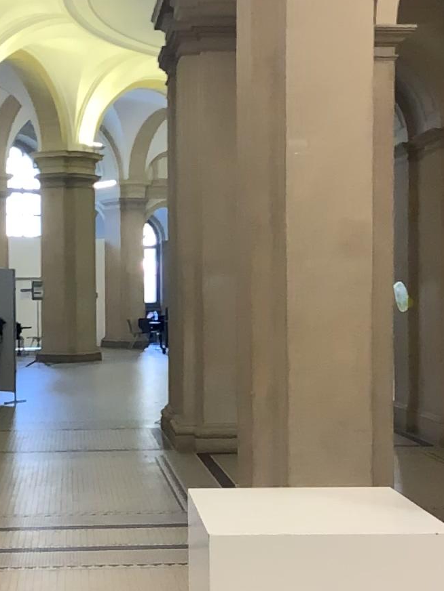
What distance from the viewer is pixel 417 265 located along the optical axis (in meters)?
3.39

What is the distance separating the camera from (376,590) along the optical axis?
2.62 metres

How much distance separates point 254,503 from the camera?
277 centimetres

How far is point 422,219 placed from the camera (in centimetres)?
335

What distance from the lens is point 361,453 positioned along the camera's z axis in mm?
3231
